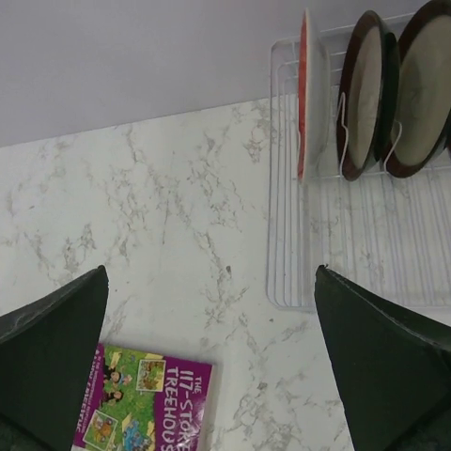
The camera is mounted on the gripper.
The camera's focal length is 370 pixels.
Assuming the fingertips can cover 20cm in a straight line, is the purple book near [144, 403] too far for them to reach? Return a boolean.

true

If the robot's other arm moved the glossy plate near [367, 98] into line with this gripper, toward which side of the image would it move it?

left

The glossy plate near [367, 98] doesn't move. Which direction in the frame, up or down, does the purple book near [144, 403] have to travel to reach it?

up

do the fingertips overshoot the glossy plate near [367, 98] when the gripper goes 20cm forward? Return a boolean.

false

